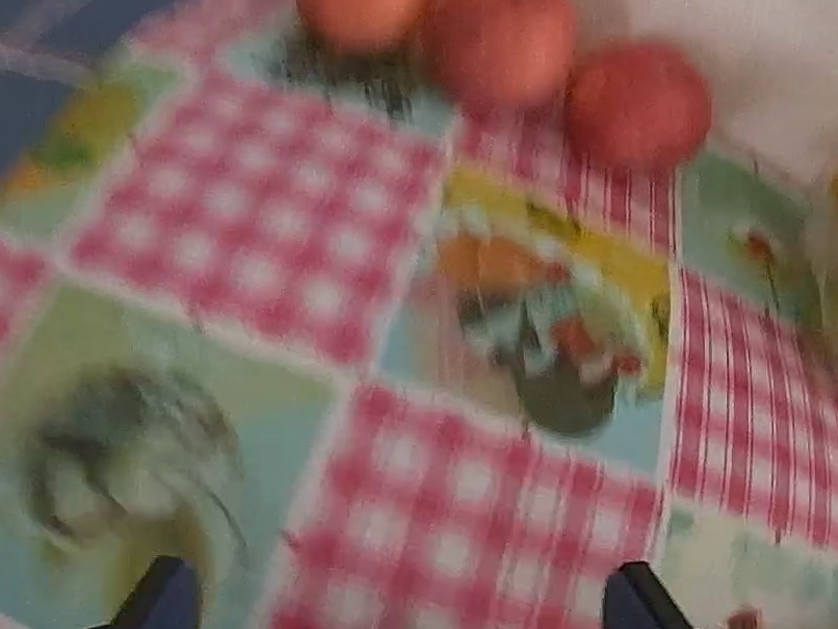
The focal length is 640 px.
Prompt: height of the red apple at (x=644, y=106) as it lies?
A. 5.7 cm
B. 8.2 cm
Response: A

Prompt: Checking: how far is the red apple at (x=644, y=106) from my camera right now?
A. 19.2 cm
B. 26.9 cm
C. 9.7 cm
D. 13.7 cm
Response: B

